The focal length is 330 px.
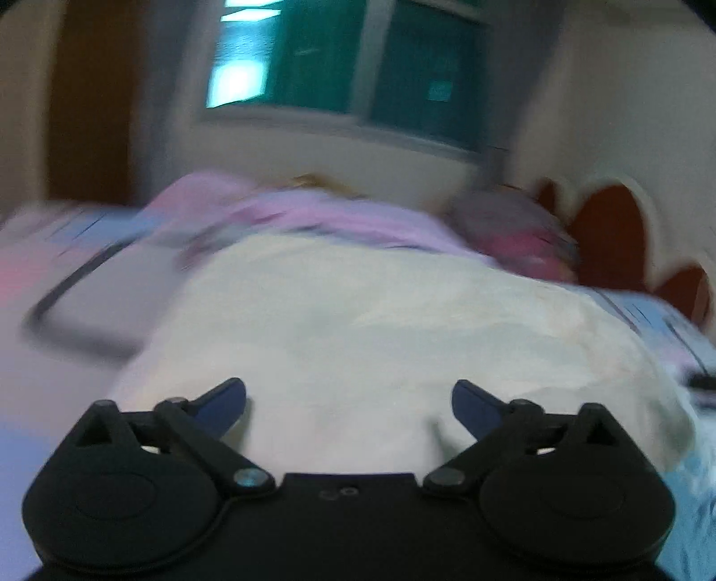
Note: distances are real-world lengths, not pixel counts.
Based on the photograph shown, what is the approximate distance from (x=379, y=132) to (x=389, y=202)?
1.258ft

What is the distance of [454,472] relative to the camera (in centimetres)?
6.2

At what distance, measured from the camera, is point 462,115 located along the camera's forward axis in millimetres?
1583

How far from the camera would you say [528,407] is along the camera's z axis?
9.0 cm

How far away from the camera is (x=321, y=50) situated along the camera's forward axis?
135.1 centimetres

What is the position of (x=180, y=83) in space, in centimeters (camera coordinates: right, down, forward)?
(-86.5, -111.1, 125.1)

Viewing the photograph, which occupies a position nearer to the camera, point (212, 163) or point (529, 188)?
point (212, 163)

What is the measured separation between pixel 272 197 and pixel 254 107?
108.7 cm

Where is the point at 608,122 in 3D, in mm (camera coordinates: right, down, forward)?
(1305, -922, 1124)

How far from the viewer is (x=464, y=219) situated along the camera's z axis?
4.780 feet

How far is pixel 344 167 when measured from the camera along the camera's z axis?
1.632m

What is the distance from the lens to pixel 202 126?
1425 millimetres

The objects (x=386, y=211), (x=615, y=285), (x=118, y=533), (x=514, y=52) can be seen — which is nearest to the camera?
(x=118, y=533)

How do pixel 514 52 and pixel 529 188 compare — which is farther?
pixel 529 188

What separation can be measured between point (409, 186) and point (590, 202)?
3.165 ft

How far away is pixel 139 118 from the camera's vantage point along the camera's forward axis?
4.198ft

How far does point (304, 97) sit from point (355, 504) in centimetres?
181.8
